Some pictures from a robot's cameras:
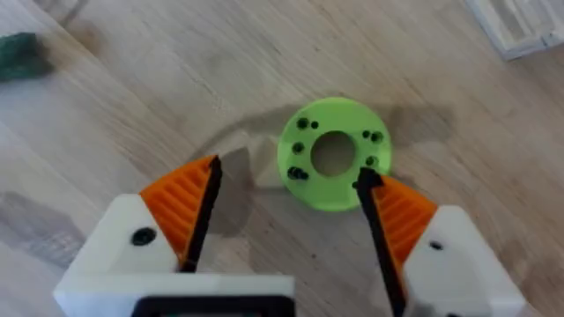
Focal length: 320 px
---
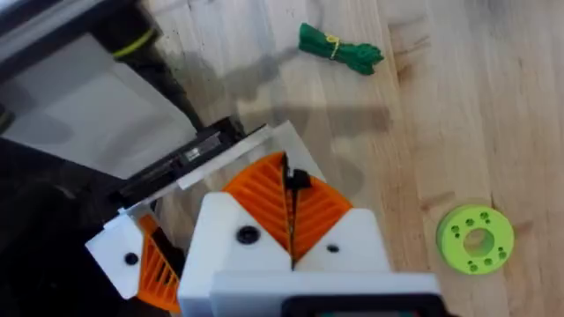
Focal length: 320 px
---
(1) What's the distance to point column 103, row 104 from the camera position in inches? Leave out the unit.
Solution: 6.1
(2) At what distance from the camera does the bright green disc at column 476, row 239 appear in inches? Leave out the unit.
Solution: 16.2
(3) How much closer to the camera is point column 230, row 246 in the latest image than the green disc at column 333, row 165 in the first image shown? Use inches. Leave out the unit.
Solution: 4.9
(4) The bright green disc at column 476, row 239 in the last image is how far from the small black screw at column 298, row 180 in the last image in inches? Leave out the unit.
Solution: 13.5
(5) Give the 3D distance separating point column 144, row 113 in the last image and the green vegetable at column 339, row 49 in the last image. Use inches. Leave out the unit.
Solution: 10.0
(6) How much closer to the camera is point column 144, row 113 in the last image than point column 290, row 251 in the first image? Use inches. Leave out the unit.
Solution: 3.6
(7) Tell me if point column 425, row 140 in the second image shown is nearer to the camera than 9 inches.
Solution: No
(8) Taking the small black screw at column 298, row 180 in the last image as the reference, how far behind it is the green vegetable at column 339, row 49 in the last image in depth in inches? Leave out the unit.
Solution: 7.3
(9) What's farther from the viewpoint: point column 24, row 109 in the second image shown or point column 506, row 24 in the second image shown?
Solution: point column 506, row 24 in the second image shown
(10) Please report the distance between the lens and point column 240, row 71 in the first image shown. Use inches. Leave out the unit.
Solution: 10.3
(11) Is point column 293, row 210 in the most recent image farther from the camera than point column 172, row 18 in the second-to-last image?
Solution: No
